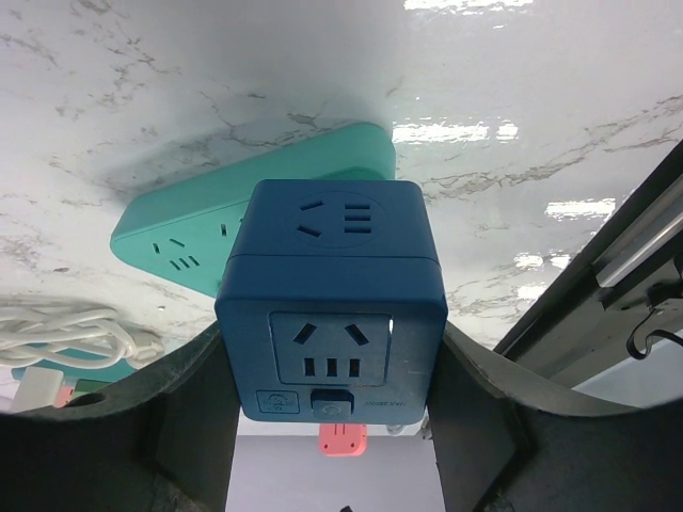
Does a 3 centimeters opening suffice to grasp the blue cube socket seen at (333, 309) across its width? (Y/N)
N
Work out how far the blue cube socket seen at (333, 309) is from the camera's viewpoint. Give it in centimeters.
Approximately 10.3 centimeters.
